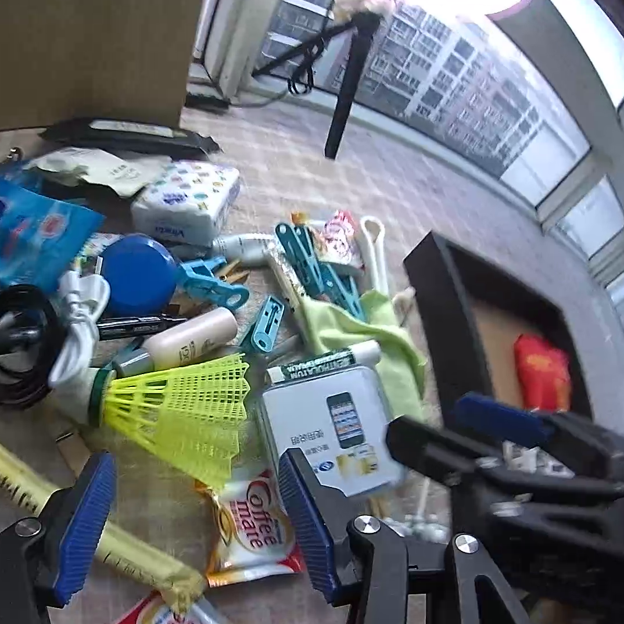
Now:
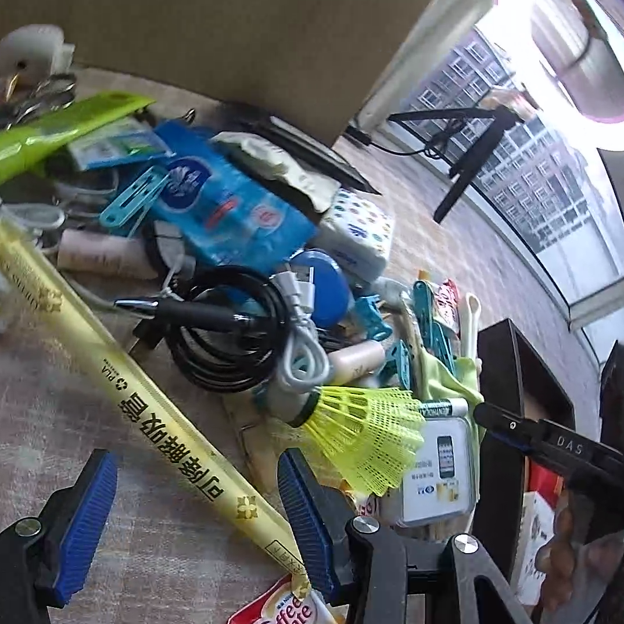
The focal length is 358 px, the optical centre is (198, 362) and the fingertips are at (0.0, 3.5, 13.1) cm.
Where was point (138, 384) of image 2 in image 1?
out of view
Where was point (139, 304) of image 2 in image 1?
out of view
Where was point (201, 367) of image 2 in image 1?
out of view
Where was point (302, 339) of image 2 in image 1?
[69, 337]
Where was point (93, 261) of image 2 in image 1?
out of view
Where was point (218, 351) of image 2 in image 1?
[13, 372]
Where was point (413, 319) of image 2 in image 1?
[286, 268]
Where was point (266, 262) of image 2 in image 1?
[54, 270]
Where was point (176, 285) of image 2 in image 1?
out of view
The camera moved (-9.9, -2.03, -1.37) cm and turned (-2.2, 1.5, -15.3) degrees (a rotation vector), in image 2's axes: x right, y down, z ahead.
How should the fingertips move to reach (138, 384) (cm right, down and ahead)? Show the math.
In image 1: out of view, so can't triangulate
Estimated depth: about 15.0 cm
Right of the camera = (x - centre x) * depth / focal length = (138 - 198) * 15.0 / 358 = -2.5 cm
Down from the camera = (y - centre y) * depth / focal length = (384 - 362) * 15.0 / 358 = 0.9 cm
From the fingertips = (right, down, depth) - fingertips = (-2.5, 0.9, 15.0) - (0.0, 3.5, 13.1) = (-2.5, -2.6, 1.9) cm
Would the fingertips close on that exact spot? no
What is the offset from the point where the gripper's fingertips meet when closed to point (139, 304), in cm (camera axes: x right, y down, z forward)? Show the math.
In image 1: out of view, so can't triangulate
Estimated depth: about 13.8 cm
Right of the camera = (x - centre x) * depth / focal length = (139 - 198) * 13.8 / 358 = -2.3 cm
Down from the camera = (y - centre y) * depth / focal length = (304 - 362) * 13.8 / 358 = -2.2 cm
From the fingertips = (right, down, depth) - fingertips = (-2.3, -2.2, 13.8) - (0.0, 3.5, 13.1) = (-2.3, -5.7, 0.7) cm
Would the fingertips close on that exact spot? no
